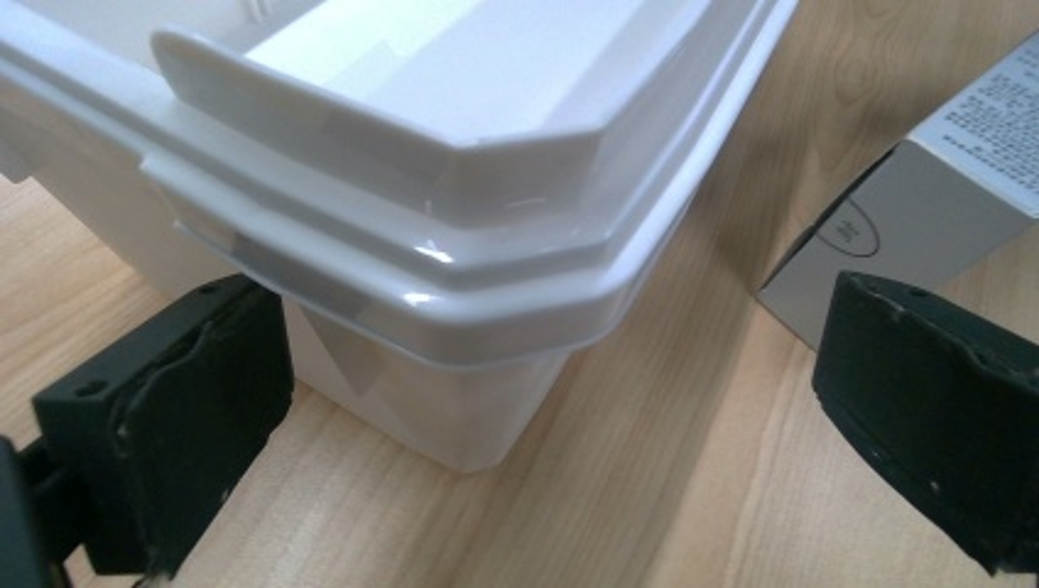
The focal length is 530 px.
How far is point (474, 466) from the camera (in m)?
0.162
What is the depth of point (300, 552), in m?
0.155
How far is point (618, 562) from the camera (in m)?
0.161
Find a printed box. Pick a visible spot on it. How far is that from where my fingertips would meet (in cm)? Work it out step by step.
Where the fingertips would meet: pixel (567, 303), depth ~ 11.2 cm
Printed box: pixel (915, 184), depth ~ 14.4 cm
Forward = object depth - fingertip depth = 14.4 - 11.2 = 3.2 cm
Right of the fingertips ~ 9.8 cm
Down from the fingertips ~ -3.2 cm
Total distance = sqrt(forward**2 + right**2 + down**2) = sqrt(3.2**2 + 9.8**2 + (-3.2)**2) = 10.8 cm
